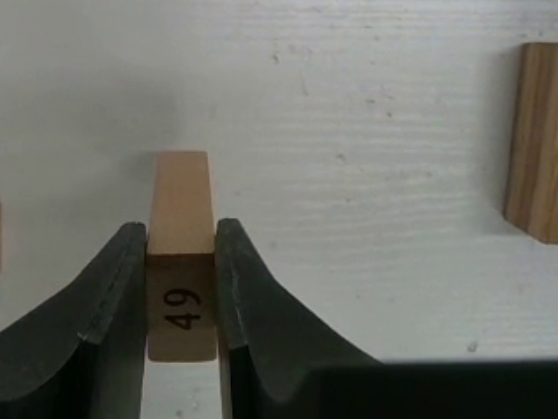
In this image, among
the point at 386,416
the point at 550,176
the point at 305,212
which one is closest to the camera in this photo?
the point at 386,416

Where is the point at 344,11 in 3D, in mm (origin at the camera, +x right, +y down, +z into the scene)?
(21, -64, 223)

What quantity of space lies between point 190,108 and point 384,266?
8.5 cm

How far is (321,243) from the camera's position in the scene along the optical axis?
240 mm

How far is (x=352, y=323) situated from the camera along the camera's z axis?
0.814ft

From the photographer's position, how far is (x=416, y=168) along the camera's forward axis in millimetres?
237

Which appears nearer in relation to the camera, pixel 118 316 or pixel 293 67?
pixel 118 316

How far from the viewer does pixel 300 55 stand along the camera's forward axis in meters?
0.23

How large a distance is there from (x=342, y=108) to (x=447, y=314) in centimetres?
8.1

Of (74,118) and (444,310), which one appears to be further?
(444,310)

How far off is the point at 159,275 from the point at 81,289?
31mm

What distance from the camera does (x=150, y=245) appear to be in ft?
0.44

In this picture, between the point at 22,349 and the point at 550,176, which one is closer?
the point at 22,349

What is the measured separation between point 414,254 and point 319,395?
0.21 metres

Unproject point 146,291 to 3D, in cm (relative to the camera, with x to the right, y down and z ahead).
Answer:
(-2.5, 1.5, 13.2)

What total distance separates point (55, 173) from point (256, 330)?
6.21 inches

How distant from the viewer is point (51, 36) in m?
0.21

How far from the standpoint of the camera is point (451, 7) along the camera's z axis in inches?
8.89

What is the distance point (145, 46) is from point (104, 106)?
24mm

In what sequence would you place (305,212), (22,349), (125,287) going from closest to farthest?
(22,349), (125,287), (305,212)

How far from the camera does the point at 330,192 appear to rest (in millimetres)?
236

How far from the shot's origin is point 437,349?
0.831 ft

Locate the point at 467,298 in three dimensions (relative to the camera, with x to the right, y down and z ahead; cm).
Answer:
(6.4, 3.0, 25.0)
